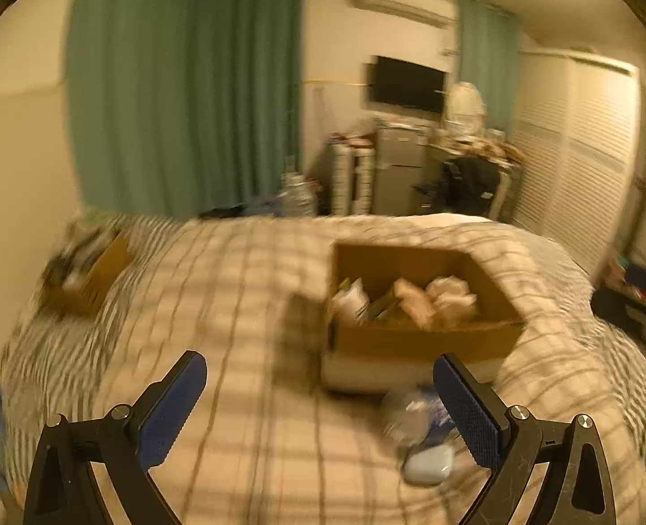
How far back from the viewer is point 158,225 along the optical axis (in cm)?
63.1

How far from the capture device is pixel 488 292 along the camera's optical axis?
31.7 centimetres

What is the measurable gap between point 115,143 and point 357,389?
1273 mm

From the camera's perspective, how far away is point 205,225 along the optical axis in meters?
0.619

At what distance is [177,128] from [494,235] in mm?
1988

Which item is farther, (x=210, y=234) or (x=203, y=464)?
(x=210, y=234)

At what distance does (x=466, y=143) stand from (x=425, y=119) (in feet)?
1.419

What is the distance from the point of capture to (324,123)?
2119 mm

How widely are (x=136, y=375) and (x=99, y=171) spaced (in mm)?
972

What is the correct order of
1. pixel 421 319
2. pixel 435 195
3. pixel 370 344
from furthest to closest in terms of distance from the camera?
pixel 435 195
pixel 421 319
pixel 370 344

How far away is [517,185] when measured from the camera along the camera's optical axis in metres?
2.183

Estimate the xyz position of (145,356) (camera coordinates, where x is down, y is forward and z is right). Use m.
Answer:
(0.111, 0.267, -0.213)

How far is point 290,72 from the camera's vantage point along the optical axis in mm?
1877

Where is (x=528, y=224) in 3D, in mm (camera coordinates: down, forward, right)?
(-415, 2220, 2096)

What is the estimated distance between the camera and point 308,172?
7.654 feet

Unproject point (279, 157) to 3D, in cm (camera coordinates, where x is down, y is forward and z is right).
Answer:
(-92.1, 225.7, -37.6)

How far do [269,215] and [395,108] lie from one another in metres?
1.443

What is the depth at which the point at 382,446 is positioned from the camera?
22.1 cm

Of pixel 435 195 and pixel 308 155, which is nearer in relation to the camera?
pixel 435 195

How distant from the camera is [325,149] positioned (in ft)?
7.336

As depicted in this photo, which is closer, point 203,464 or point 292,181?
point 203,464

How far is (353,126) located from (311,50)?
783mm

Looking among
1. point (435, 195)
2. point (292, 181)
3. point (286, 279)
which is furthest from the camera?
point (292, 181)
